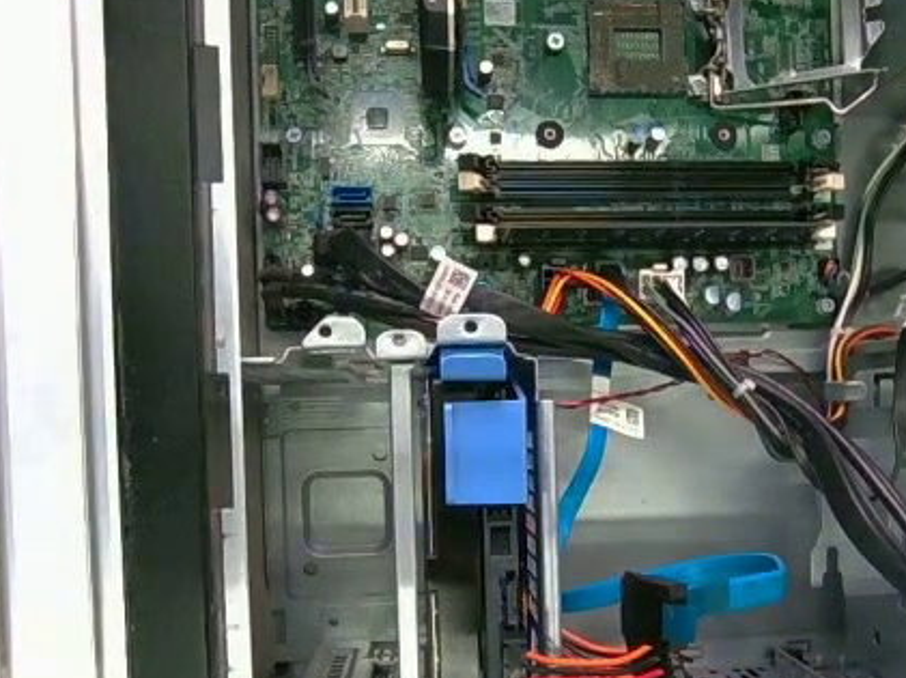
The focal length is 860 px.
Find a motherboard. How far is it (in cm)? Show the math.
Position in the image: (496, 78)
Edges: (257, 113), (833, 113)
Apparent span = 833 - 257 = 576 px
Real span ≈ 24.5 cm
Depth = focal length · real span / apparent span = 860 · 24.5 / 576 = 36.6 cm
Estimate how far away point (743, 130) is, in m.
0.367
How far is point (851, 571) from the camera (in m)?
0.330
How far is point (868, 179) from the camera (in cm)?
38.0
